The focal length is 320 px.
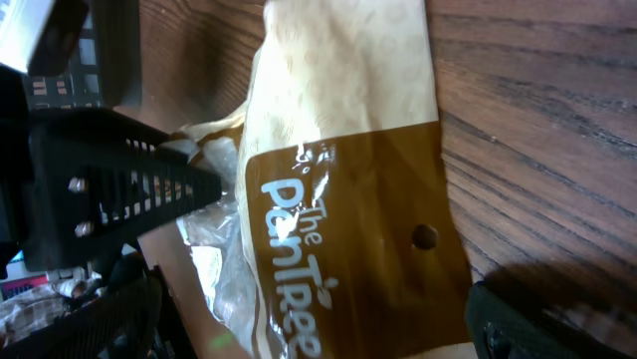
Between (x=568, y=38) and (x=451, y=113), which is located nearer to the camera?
(x=568, y=38)

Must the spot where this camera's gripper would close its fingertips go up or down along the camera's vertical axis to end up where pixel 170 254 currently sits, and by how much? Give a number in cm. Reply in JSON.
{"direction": "down", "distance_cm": 5.2}

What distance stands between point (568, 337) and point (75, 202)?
0.544ft

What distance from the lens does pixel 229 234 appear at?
16.2 cm

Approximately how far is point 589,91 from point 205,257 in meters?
0.170

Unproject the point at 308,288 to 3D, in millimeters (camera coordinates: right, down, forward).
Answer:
(-2, 36, 106)

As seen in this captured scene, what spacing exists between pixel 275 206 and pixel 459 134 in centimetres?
6.2

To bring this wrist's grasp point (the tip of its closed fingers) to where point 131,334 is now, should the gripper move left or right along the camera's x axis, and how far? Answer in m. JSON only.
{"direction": "left", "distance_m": 0.047}

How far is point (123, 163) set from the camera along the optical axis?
13.8cm

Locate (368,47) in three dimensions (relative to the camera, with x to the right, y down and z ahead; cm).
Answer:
(1.7, -4.2, 10.2)

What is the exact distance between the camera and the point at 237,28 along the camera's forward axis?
0.182 m

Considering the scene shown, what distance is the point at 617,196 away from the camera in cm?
6.9

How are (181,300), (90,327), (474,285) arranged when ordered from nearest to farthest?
(90,327) → (474,285) → (181,300)

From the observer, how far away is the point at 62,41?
0.155 m

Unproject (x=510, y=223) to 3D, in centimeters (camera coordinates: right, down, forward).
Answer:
(5.2, 1.2, 8.6)

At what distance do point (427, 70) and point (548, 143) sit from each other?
0.038 m

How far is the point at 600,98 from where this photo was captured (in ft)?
0.225

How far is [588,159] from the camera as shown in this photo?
7.2 centimetres

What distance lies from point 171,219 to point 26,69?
3.60 inches

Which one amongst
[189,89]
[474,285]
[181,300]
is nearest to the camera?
[474,285]

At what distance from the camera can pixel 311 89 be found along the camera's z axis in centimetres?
10.7

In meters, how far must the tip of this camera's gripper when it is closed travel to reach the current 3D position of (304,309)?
0.015

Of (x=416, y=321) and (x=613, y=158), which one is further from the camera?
(x=416, y=321)

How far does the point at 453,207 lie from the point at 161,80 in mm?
292

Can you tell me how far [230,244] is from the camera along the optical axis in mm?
159

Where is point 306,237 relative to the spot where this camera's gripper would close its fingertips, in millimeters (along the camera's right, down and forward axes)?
(-3, -15, 11)

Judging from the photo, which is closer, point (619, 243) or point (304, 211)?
point (619, 243)
